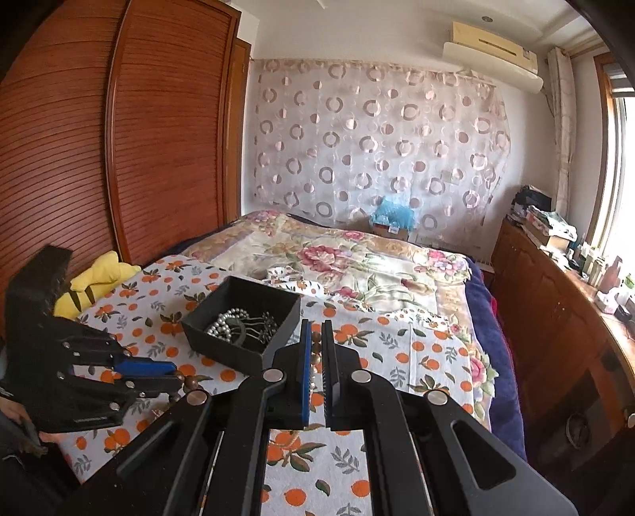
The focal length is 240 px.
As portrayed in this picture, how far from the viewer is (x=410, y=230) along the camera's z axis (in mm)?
1898

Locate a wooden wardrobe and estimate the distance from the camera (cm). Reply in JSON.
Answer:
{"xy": [158, 139], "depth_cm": 80.9}

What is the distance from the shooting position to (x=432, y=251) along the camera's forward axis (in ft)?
4.413

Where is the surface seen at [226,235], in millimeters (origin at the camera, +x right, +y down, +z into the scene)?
(-479, -169, 1232)

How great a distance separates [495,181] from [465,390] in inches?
78.36

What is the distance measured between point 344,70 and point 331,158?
831mm

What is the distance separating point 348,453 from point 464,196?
6.752 feet

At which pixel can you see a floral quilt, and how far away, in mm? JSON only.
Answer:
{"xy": [318, 257], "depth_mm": 1211}

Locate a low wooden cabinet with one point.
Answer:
(555,310)

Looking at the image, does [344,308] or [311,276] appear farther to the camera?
[311,276]

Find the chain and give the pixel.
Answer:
(316, 357)

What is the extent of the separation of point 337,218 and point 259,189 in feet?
2.766

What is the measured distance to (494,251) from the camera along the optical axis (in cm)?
176.2

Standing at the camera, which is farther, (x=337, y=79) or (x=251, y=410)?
(x=337, y=79)

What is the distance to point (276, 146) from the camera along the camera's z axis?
2067mm

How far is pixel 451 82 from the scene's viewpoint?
130.7cm

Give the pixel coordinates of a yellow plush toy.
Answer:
(99,278)

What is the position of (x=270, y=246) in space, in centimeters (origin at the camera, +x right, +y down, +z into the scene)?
(-24.2, -11.5, 129.0)

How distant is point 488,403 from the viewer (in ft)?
1.513

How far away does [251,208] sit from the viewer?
2.444m

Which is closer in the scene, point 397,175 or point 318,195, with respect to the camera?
point 397,175

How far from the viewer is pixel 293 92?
1772mm
